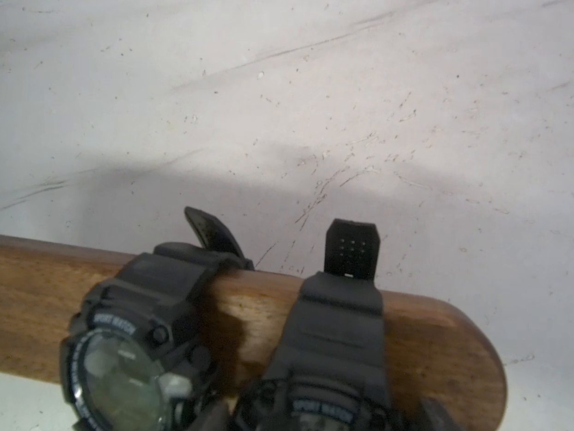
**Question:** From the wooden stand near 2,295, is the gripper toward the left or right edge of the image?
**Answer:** right

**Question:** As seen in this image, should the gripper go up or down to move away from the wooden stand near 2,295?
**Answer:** down

